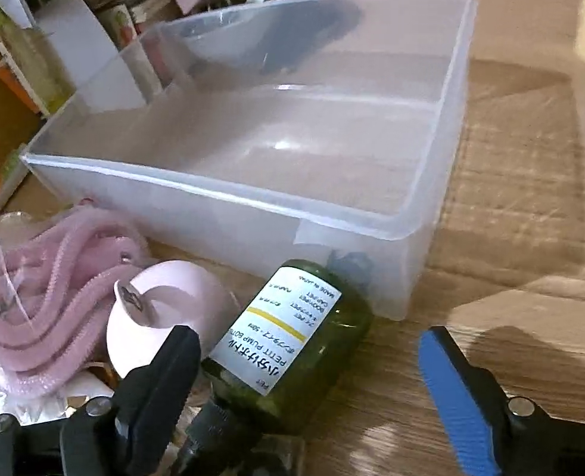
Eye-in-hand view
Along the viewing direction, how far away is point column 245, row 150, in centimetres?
23.1

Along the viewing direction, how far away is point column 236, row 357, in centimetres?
10.1

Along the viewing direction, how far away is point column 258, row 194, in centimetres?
10.1

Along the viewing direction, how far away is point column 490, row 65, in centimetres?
21.2

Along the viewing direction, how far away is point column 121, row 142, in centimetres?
25.9

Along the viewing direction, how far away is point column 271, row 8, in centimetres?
19.9

